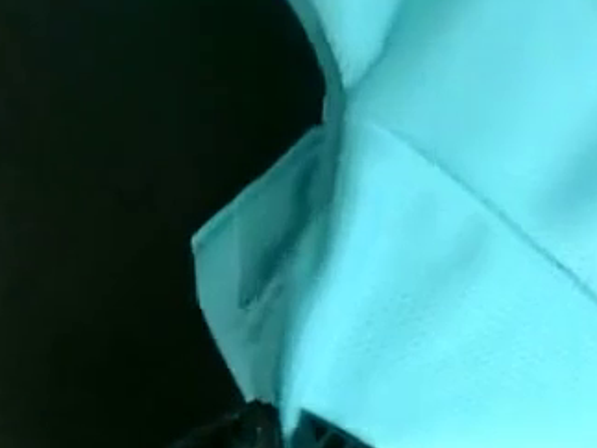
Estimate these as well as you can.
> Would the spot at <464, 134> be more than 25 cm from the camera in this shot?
Nope
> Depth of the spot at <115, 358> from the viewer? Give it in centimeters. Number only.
18.0
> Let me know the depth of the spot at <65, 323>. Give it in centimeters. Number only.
17.7
